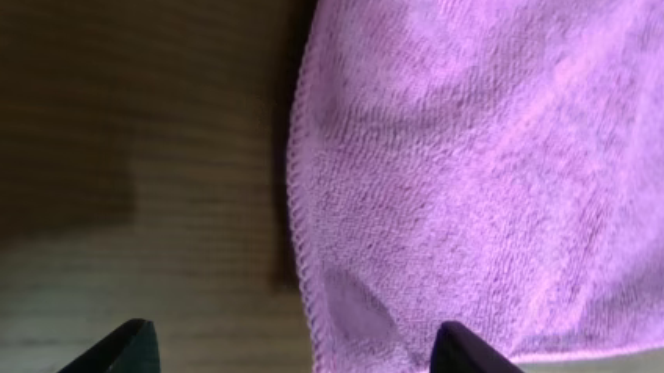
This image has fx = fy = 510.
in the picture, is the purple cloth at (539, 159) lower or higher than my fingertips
The purple cloth at (539, 159) is higher in the picture.
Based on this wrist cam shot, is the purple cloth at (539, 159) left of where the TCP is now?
no
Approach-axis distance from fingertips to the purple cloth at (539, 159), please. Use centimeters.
That'd be 10.0 cm.
